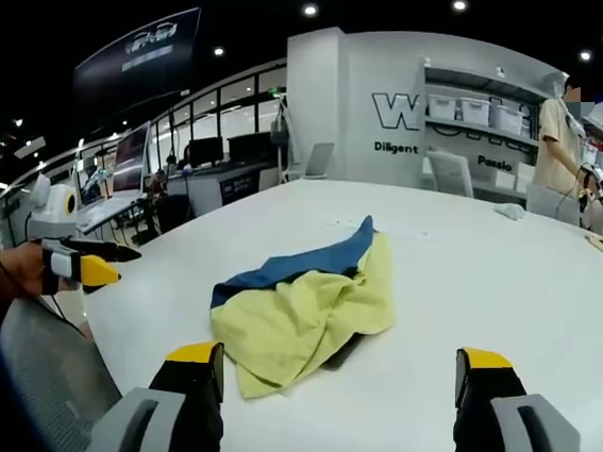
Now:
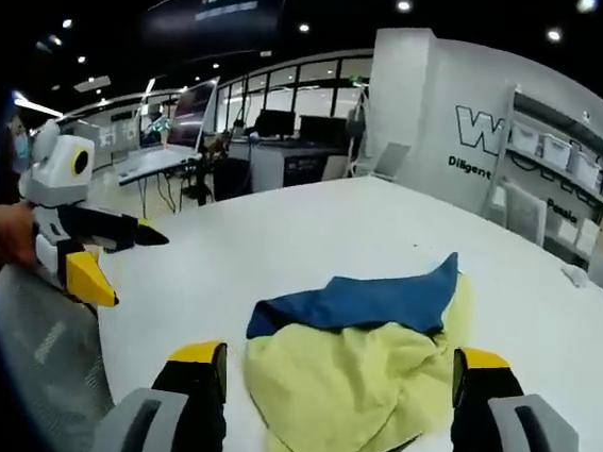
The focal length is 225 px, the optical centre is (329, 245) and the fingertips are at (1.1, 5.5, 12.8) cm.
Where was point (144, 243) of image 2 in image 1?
[124, 260]
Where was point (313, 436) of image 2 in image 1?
[268, 360]
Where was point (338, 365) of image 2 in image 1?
[278, 308]
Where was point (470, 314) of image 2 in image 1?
[386, 257]
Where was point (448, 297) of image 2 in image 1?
[364, 249]
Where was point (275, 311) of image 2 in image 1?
[228, 286]
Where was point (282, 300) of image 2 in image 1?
[232, 279]
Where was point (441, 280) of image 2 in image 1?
[358, 239]
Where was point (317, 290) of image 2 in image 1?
[257, 269]
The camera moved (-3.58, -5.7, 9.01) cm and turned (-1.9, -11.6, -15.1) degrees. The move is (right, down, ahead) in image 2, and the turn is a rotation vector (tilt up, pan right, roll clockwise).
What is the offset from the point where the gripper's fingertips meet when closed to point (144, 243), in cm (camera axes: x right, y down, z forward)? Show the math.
In image 1: (124, 260)
Lens distortion: too large to triangulate
Depth ≈ 19.6 cm
Right of the camera ≈ -21.7 cm
Down from the camera ≈ -0.3 cm
From the fingertips = (right, down, depth) - fingertips = (-21.7, -0.3, 19.6) - (1.1, 5.5, 12.8) = (-22.8, -5.8, 6.8) cm
Would closing now pinch that exact spot? no
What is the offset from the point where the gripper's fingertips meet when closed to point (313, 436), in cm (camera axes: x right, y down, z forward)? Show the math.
In image 1: (268, 360)
Lens distortion: too large to triangulate
Depth ≈ 13.4 cm
Right of the camera ≈ -1.4 cm
Down from the camera ≈ 15.6 cm
From the fingertips = (right, down, depth) - fingertips = (-1.4, 15.6, 13.4) - (1.1, 5.5, 12.8) = (-2.5, 10.1, 0.6) cm
Would closing now pinch that exact spot? no
